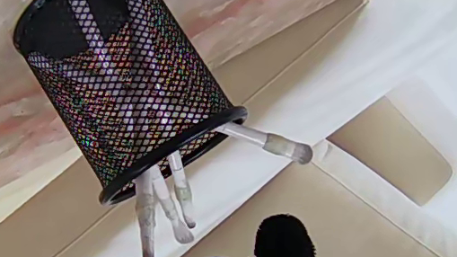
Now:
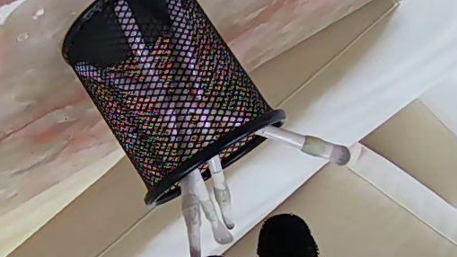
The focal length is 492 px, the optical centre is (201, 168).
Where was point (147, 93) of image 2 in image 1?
[102, 87]
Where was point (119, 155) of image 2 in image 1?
[79, 151]
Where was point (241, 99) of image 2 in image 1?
[201, 94]
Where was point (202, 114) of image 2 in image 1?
[159, 110]
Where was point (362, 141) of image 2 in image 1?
[328, 138]
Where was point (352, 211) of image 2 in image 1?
[318, 208]
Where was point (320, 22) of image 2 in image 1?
[289, 17]
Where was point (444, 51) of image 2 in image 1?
[412, 50]
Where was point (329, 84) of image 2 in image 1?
[298, 81]
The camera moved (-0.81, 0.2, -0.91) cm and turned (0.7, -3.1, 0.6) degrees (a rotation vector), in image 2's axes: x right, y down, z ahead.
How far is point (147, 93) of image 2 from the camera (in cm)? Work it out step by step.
In image 1: (102, 87)
Lens distortion: small
With the camera's turn undone = (102, 87) rotated by (-0.7, 3.1, -0.6) degrees = (129, 95)
Disparity in x = 129 − 147 = -18 px
Pixels from centre = 129 − 201 = -72 px
Depth = (focal length × move right − pixels from centre × move ahead) ÷ disparity = (492 × (-0.81) − (-72) × (-0.91)) ÷ (-18) = (-398.52 − 65.52) ÷ (-18) = -464.04 ÷ (-18) = 25.8 cm
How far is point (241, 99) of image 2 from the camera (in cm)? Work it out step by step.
In image 1: (201, 94)
Lens distortion: small
With the camera's turn undone = (201, 94) rotated by (-0.7, 3.1, -0.6) degrees = (227, 100)
Disparity in x = 227 − 241 = -14 px
Pixels from centre = 227 − 201 = 26 px
Depth = (focal length × move right − pixels from centre × move ahead) ÷ disparity = (492 × (-0.81) − 26 × (-0.91)) ÷ (-14) = (-398.52 − (-23.66)) ÷ (-14) = -374.86 ÷ (-14) = 26.8 cm
